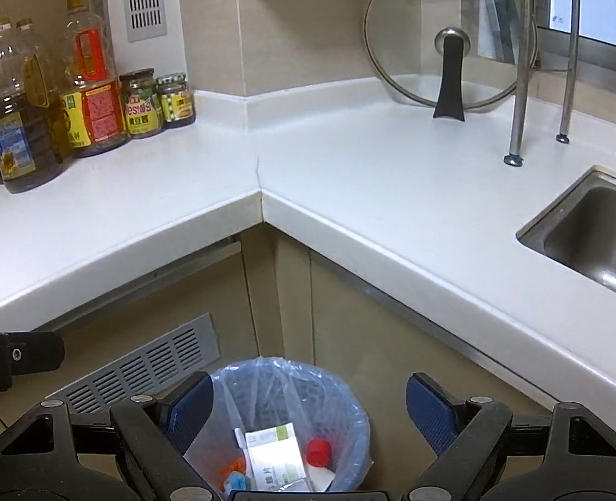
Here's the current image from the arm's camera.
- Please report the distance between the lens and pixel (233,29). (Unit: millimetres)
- I'd say 576 millimetres.
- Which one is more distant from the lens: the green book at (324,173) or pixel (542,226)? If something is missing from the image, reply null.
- null
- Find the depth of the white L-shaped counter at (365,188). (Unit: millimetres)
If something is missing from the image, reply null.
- 432 millimetres.
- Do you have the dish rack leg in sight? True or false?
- true
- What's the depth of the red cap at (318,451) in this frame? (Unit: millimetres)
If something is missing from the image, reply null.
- It's about 531 millimetres away.
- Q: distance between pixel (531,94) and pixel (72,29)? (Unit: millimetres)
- Just about 852 millimetres.
